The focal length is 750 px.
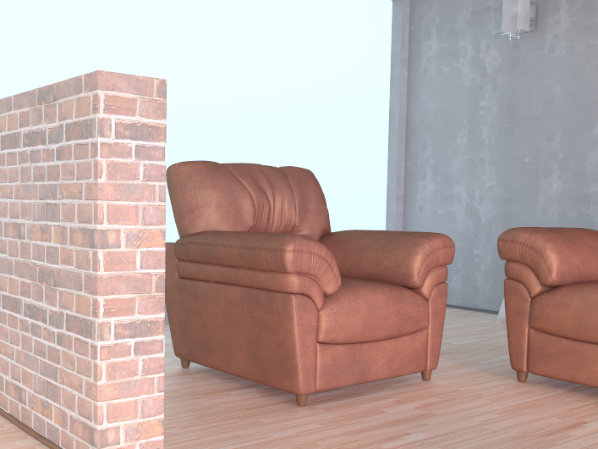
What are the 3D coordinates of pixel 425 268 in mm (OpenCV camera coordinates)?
(513, 182, 3071)

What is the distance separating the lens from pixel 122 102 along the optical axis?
195cm

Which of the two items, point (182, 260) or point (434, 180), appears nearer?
point (182, 260)

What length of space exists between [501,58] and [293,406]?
11.3 ft

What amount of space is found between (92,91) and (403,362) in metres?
1.70

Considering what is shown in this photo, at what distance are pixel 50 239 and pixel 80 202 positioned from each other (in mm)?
237

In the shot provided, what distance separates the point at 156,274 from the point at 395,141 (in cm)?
413

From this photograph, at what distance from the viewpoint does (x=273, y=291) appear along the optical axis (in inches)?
106

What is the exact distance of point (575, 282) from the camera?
3144mm

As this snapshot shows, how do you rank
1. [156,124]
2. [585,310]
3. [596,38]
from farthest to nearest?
[596,38], [585,310], [156,124]

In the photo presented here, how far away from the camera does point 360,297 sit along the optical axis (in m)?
2.83

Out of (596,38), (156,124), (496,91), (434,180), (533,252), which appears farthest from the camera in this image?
(434,180)

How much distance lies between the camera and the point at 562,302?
3.00 meters

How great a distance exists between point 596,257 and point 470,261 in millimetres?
2219

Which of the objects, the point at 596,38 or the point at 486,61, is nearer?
the point at 596,38

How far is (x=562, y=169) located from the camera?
494cm

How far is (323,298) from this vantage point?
107 inches

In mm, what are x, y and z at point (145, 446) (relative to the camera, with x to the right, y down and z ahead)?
(-420, 608, 2015)

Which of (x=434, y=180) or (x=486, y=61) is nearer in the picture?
(x=486, y=61)

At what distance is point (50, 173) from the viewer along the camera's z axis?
2141 mm

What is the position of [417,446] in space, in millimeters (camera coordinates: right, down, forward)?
(361, 678, 2272)

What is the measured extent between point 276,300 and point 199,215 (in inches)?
26.2

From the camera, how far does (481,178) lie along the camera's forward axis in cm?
541
